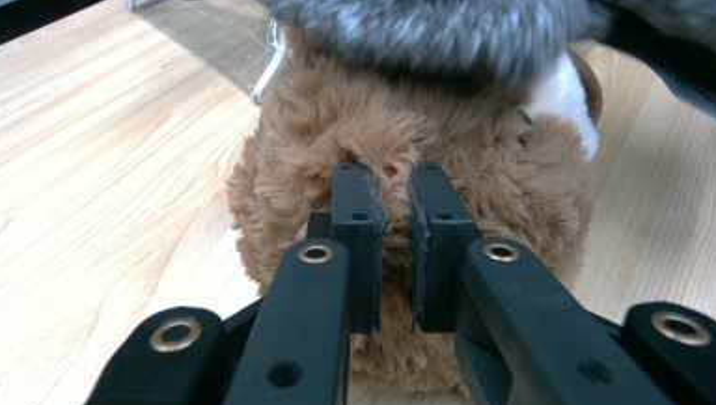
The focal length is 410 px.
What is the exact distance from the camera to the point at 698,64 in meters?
0.122

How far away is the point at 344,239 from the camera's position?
84 millimetres

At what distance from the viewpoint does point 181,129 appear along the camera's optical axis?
28.4cm

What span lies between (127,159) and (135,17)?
0.737ft

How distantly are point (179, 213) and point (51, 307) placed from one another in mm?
75

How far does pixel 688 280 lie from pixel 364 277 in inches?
7.02

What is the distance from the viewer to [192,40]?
1.205 ft

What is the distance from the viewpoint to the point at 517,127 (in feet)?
0.361

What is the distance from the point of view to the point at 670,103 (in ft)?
0.862

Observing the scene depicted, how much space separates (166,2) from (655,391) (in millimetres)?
505

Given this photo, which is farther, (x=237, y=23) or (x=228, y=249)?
(x=237, y=23)

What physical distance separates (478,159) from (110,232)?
0.210 metres

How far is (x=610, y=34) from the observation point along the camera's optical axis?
5.13 inches

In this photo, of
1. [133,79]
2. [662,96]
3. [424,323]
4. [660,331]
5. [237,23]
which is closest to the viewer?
[660,331]

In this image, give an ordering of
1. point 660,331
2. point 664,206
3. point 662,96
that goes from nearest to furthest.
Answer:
1. point 660,331
2. point 664,206
3. point 662,96

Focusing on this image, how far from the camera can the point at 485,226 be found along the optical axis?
0.101 meters

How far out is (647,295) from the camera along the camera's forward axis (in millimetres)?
179

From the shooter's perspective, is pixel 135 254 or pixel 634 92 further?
pixel 634 92

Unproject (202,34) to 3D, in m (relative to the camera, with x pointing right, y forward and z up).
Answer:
(-0.143, 0.373, 0.154)

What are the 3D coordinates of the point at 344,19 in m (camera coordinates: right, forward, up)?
(-0.004, 0.121, 0.055)

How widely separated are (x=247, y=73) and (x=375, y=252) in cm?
27.9

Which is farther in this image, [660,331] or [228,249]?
[228,249]

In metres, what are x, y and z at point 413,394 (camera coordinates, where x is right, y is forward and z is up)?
(0.022, 0.160, -0.077)
